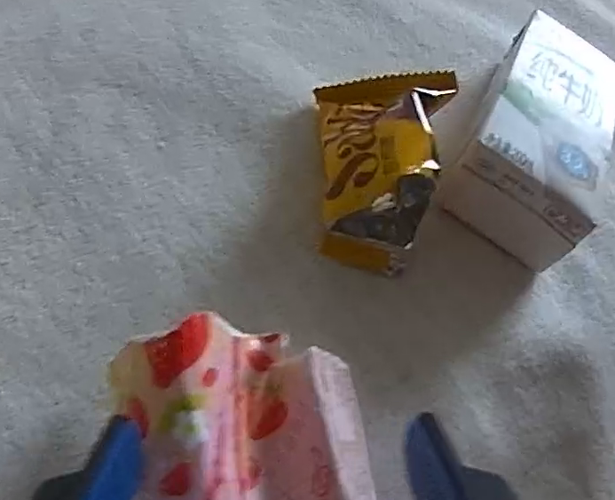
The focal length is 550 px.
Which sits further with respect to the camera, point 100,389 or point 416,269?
point 416,269

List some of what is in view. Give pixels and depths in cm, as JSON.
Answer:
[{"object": "yellow snack wrapper", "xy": [374, 173], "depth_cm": 16.2}, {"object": "crumpled pink strawberry carton", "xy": [254, 483], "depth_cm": 11.1}, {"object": "white milk carton", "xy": [539, 146], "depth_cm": 17.5}]

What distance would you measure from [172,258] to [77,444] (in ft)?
0.215

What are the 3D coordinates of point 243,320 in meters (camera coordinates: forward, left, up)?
(0.167, 0.020, -0.022)

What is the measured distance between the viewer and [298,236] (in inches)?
7.26

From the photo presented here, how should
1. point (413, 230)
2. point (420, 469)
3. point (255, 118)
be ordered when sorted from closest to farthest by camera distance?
point (420, 469) → point (413, 230) → point (255, 118)

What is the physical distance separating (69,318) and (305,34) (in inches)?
6.26

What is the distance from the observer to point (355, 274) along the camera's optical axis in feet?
0.597

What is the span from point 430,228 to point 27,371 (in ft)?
0.477

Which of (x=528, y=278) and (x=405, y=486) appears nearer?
(x=405, y=486)

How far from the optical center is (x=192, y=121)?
198 millimetres

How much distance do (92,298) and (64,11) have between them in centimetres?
14.4

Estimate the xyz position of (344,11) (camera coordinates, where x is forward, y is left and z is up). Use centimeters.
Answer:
(24.7, -1.9, 11.5)

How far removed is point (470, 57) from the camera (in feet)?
0.819

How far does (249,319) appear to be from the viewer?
0.167 m

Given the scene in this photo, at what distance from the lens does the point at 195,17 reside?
22.6 centimetres

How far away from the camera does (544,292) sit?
0.638 feet

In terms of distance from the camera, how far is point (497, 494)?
83mm
